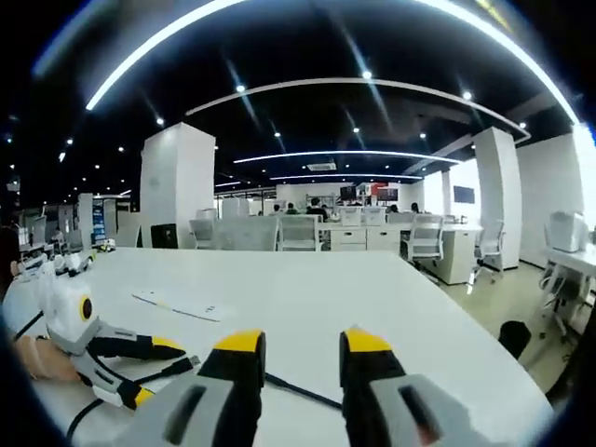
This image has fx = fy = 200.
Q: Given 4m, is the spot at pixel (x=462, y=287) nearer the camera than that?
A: yes
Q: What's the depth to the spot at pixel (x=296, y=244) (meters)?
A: 2.24m
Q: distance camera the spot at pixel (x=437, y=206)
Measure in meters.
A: 4.85m
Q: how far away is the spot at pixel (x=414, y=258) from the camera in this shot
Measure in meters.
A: 2.03m
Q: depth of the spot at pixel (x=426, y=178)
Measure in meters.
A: 4.88m
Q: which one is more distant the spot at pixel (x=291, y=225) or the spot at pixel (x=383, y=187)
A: the spot at pixel (x=383, y=187)
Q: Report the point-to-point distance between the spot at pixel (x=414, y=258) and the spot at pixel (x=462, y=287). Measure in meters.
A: 0.87m
